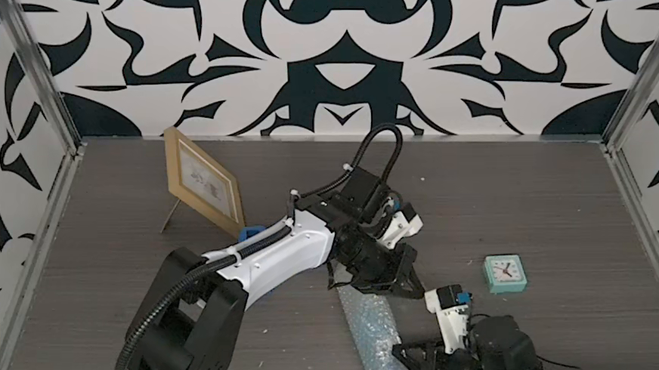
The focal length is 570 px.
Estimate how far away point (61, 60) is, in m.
1.10
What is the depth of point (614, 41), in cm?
109.1
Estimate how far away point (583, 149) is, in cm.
125.1
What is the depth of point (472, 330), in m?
0.71
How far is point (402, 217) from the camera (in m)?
0.87
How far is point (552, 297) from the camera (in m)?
1.01
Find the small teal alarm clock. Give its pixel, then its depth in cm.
(505, 273), 100.2 cm
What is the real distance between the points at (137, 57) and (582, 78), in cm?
88.6
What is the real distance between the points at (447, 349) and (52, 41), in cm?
89.3
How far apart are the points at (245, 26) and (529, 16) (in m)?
0.52
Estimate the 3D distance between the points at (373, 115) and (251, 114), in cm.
26.3
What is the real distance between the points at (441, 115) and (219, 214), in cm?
53.3
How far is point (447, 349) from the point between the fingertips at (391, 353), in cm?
11.2
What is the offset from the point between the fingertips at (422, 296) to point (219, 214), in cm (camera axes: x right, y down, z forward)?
-33.7, -12.4, 13.1
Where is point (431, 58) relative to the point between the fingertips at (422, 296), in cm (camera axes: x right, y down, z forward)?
5.8, -42.4, 22.7
